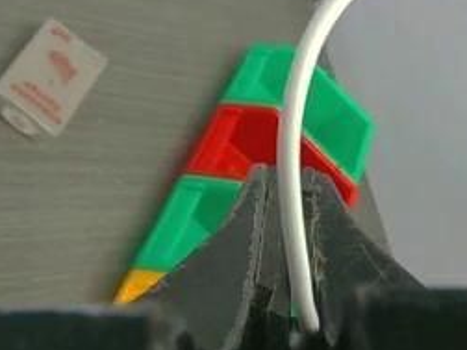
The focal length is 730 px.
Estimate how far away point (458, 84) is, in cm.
99.3
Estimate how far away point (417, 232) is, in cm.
100.2
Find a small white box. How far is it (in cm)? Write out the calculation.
Pixel: (49, 80)
Edges: (15, 58), (76, 106)
Size in the image = sqrt((76 - 15)**2 + (106 - 58)**2) = 78 px
Real size ~ 6.8 cm
Depth = focal length * real size / size in the image = 730 * 6.8 / 78 = 63.6 cm
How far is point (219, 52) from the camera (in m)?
0.90
